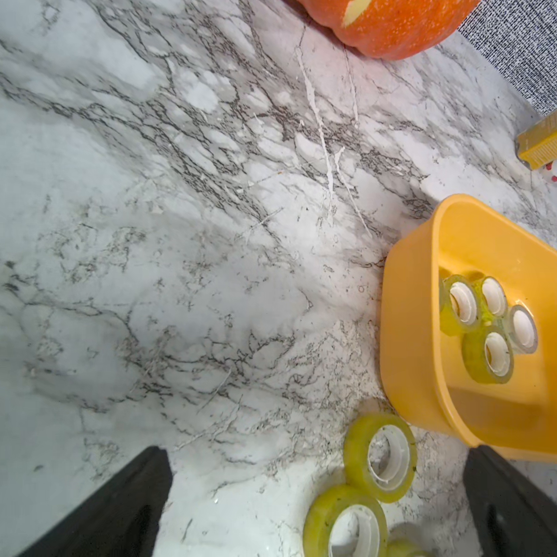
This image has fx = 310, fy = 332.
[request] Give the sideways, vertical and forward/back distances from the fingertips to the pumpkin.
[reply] Roughly 6.3 cm right, 14.4 cm up and 24.2 cm forward.
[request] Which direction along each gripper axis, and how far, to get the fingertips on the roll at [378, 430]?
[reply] The TCP reaches the roll at [378, 430] after a tool-frame translation of 4.1 cm right, 7.4 cm down and 7.1 cm forward.
